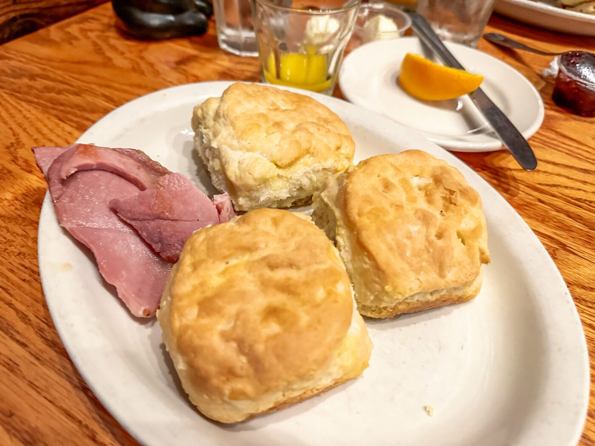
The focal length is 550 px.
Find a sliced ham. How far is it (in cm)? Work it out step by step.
Location: (127, 213)
Edge pixels: (34, 147), (177, 256)
Size in the image = sqrt((177 - 34)^2 + (256 - 147)^2) = 180 px
Physical size: about 8.7 cm
Distance from the camera = focal length * physical size / size in the image = 550 * 8.7 / 180 = 26.6 cm
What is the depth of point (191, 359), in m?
0.219
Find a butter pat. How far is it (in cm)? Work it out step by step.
Location: (379, 29)
Edge pixels: (361, 32), (396, 25)
Size in the image = sqrt((396 - 361)^2 + (32 - 25)^2) = 36 px
Physical size: about 3.0 cm
Distance from the camera = focal length * physical size / size in the image = 550 * 3.0 / 36 = 45.8 cm
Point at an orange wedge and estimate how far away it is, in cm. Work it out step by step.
Location: (435, 80)
Edge pixels: (399, 73), (478, 86)
Size in the image = sqrt((478 - 399)^2 + (86 - 73)^2) = 80 px
Physical size: about 5.5 cm
Distance from the camera = focal length * physical size / size in the image = 550 * 5.5 / 80 = 37.8 cm
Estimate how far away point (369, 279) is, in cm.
25.1
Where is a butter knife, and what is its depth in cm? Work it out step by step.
Location: (480, 98)
Edge pixels: (410, 12), (534, 169)
Size in the image = sqrt((534 - 410)^2 + (169 - 12)^2) = 200 px
Physical size: about 13.2 cm
Distance from the camera = focal length * physical size / size in the image = 550 * 13.2 / 200 = 36.3 cm
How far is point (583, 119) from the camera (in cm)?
41.2
